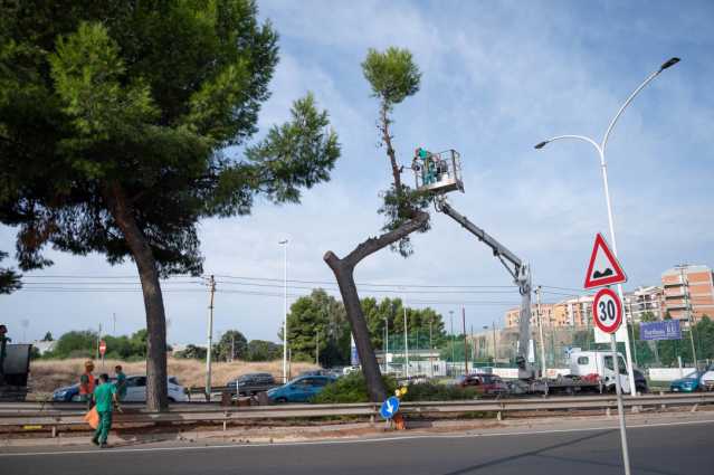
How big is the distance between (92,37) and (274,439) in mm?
9550

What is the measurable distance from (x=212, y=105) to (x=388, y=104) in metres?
6.51

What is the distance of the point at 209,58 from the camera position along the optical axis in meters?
13.2

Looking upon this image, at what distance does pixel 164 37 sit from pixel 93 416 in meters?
8.72

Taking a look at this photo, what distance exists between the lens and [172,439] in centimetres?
1257

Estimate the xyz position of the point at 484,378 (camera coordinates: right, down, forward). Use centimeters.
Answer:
(656, 726, 2750)

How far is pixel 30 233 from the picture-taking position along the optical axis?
1509cm

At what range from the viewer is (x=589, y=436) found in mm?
13352

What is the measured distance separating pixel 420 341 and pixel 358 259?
1946 inches

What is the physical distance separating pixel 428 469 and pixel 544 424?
916cm

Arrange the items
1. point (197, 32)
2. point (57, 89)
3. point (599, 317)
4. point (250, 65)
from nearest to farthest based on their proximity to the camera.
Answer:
point (599, 317), point (57, 89), point (197, 32), point (250, 65)

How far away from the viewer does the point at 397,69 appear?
658 inches

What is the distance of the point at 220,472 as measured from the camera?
8.46 metres

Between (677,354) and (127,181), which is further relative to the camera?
(677,354)

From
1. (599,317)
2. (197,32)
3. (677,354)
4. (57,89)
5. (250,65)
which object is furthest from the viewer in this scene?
(677,354)

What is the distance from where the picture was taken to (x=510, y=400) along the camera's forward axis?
1617cm

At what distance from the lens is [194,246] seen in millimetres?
16750

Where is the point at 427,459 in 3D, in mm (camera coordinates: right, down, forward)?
(1274, 4024, 9656)

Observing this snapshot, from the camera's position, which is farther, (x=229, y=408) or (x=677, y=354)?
(x=677, y=354)

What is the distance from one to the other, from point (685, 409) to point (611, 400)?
15.5ft

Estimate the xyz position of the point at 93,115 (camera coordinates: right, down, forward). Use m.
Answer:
(-5.17, -2.39, 10.46)

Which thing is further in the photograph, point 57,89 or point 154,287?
point 154,287

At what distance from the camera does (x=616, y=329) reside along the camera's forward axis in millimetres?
6617
